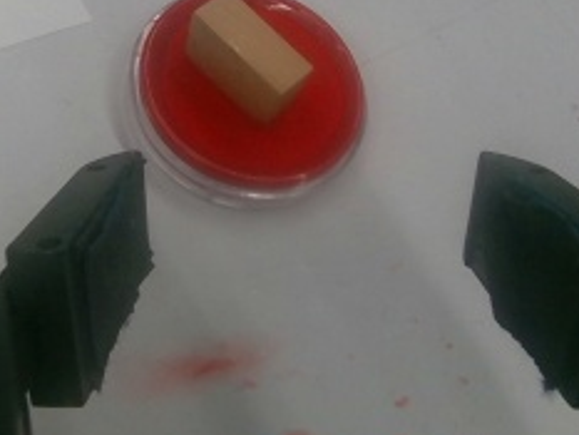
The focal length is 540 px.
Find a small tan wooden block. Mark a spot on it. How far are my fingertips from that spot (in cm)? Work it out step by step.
Where the fingertips would meet: at (307, 205), depth ≈ 11.2 cm
Small tan wooden block: at (237, 50), depth ≈ 15.2 cm
Ahead = object depth - fingertip depth = 15.2 - 11.2 = 4.0 cm
Right of the fingertips ≈ -1.7 cm
Down from the fingertips ≈ -4.1 cm
Straight-line distance = sqrt(ahead^2 + right^2 + down^2) = sqrt(4.0^2 + (-1.7)^2 + (-4.1)^2) = 6.0 cm
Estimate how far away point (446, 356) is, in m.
0.18
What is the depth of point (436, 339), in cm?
17.7
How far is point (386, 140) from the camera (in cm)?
20.2
